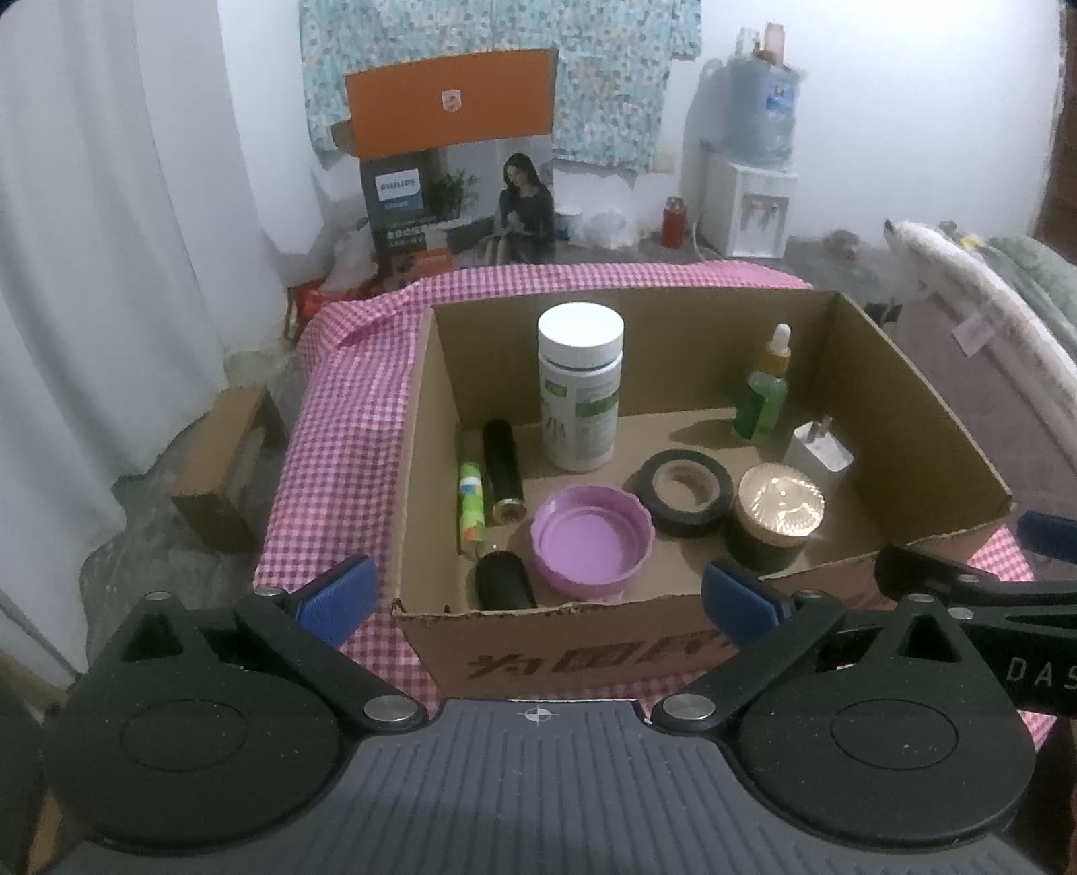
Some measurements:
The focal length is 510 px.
<question>Estimate the offset from the camera to the white bottle in centimetres, expressed along x right, y down, z forward.</question>
<answer>[2.4, -2.9, 30.1]</answer>
<question>position of the gold-lidded jar wrt camera, x right, y down, z forward, units centimetres?</question>
<answer>[13.8, 4.1, 26.9]</answer>
